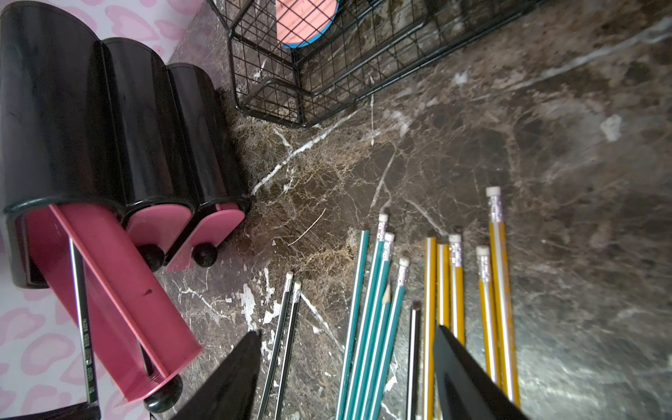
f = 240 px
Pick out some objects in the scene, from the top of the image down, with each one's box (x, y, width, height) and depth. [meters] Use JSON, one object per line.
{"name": "pink blue round object", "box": [276, 0, 63, 48], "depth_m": 0.185}
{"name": "yellow pencil", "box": [486, 187, 34, 220], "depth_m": 0.135}
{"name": "teal pencil", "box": [336, 213, 52, 207], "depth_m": 0.186}
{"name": "teal pencil", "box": [336, 230, 33, 189], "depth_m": 0.194}
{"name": "teal pencil", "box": [348, 232, 46, 188], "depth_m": 0.189}
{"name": "yellow pencil", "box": [449, 234, 16, 111], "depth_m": 0.151}
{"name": "yellow pencil", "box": [423, 238, 14, 182], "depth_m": 0.160}
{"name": "yellow pencil", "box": [437, 244, 13, 175], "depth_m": 0.156}
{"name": "yellow pencil", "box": [476, 246, 25, 141], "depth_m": 0.140}
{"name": "teal pencil", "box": [368, 258, 42, 162], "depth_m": 0.181}
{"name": "teal pencil", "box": [358, 284, 34, 135], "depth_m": 0.188}
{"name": "black pencil", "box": [406, 301, 16, 119], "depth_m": 0.169}

